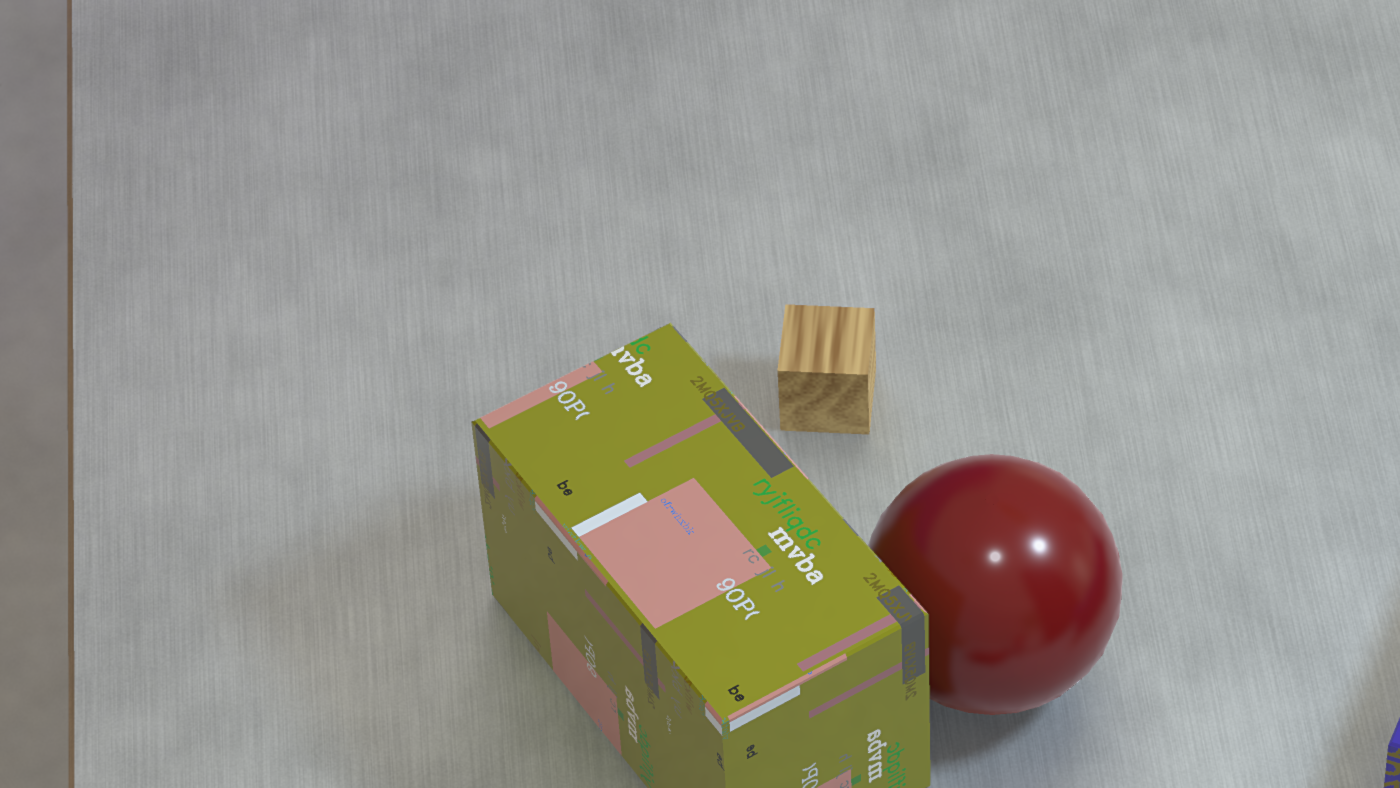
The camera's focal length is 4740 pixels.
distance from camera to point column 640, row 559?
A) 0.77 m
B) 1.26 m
B
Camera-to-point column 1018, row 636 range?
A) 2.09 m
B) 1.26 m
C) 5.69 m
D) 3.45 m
B
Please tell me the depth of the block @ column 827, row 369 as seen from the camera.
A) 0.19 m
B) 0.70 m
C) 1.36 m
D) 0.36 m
C
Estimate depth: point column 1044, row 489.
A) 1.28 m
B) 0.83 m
A
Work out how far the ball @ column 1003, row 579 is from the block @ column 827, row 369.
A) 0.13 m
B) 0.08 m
A
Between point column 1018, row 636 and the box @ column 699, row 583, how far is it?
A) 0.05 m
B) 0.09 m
B
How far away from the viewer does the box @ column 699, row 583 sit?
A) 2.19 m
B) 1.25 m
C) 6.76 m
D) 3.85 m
B
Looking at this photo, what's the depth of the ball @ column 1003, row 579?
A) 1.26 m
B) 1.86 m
A
